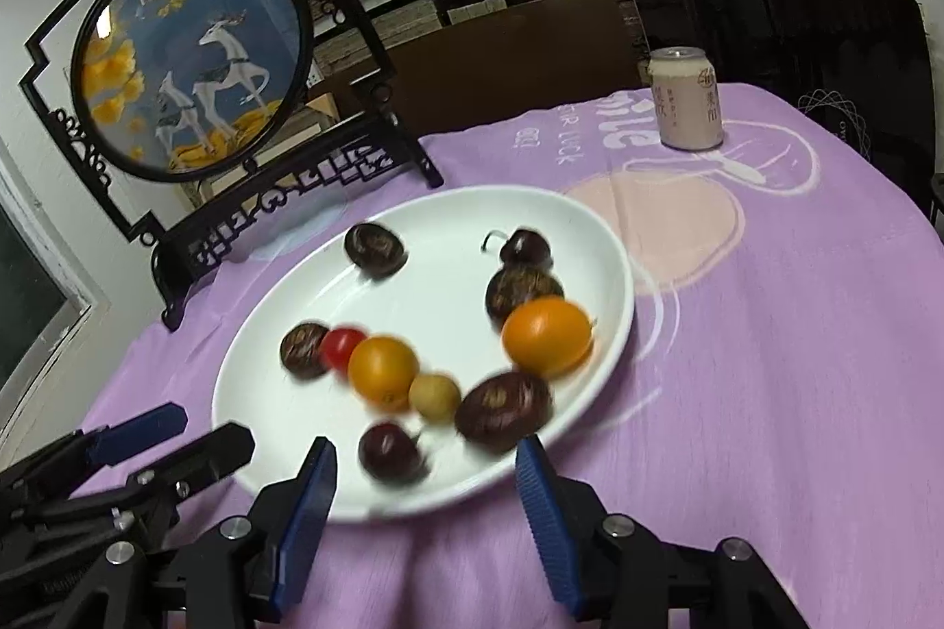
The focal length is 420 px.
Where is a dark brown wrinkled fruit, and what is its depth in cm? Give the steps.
Pixel: (505, 406)
Edge pixels: (464, 437), (544, 381)
Size in pixels = √((544 - 464)² + (437 - 381)²) = 98 px
Actual size ≈ 3.9 cm
Depth = focal length · actual size / size in pixels = 420 · 3.9 / 98 = 16.7 cm
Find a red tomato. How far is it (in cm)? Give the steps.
Pixel: (338, 344)
Edge pixels: (328, 366), (351, 326)
Size in pixels = √((351 - 328)² + (366 - 326)²) = 46 px
Actual size ≈ 2.6 cm
Depth = focal length · actual size / size in pixels = 420 · 2.6 / 46 = 23.7 cm
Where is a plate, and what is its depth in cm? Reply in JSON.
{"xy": [433, 301], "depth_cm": 27.5}
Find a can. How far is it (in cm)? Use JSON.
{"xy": [684, 79], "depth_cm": 25.5}
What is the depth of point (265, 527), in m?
0.08
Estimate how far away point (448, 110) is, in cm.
103.1
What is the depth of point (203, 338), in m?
0.39
